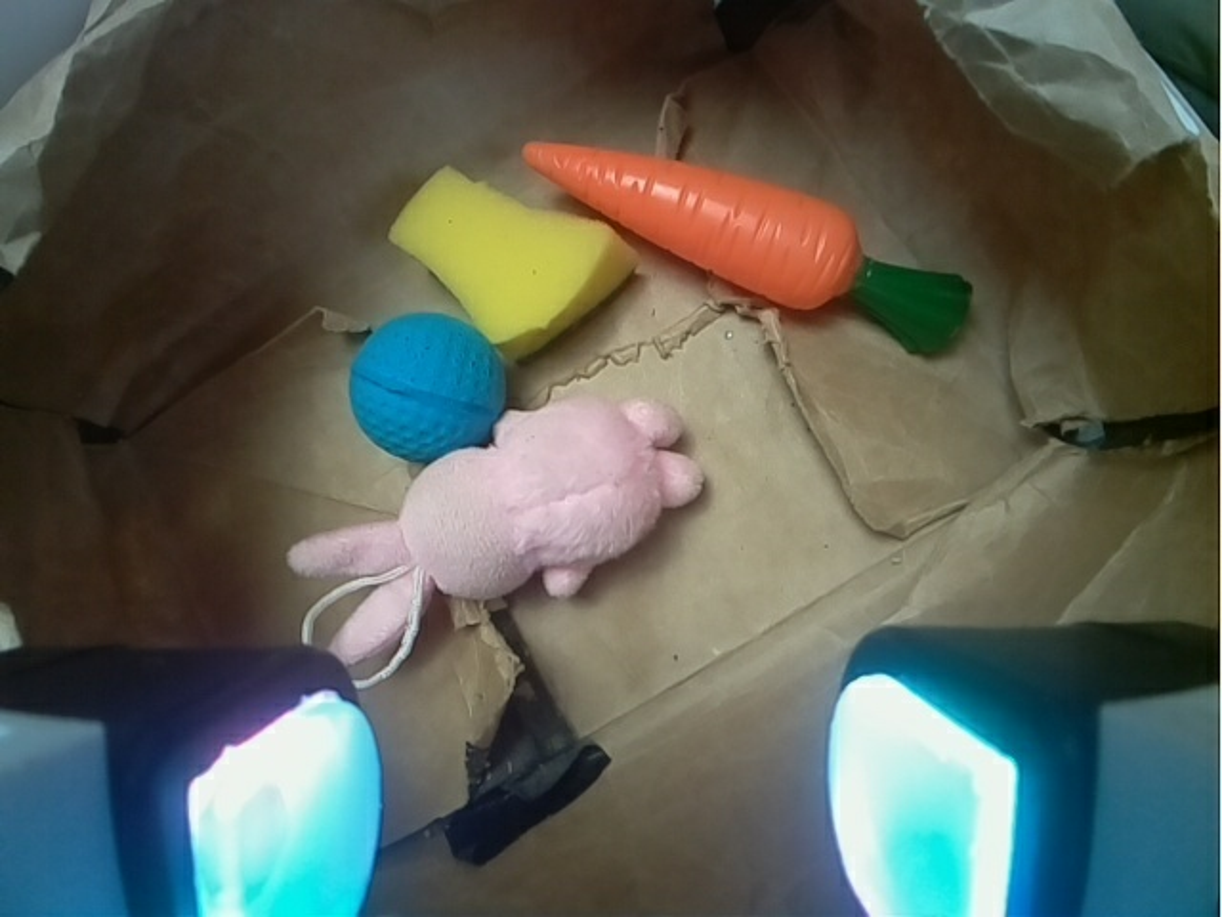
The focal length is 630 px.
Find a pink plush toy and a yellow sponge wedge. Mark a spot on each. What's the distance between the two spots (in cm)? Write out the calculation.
Pink plush toy: pixel (537, 512), depth ~ 15.0 cm
Yellow sponge wedge: pixel (512, 258), depth ~ 17.0 cm
Gap across the image ~ 6.8 cm
Depth gap = 17.0 - 15.0 = 2.0 cm
Straight-line distance = sqrt(gap across the image**2 + depth gap**2) = sqrt(6.8**2 + 2.0**2) = 7.1 cm
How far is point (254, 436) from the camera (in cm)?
19.7
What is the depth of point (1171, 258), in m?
0.103
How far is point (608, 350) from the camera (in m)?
0.193
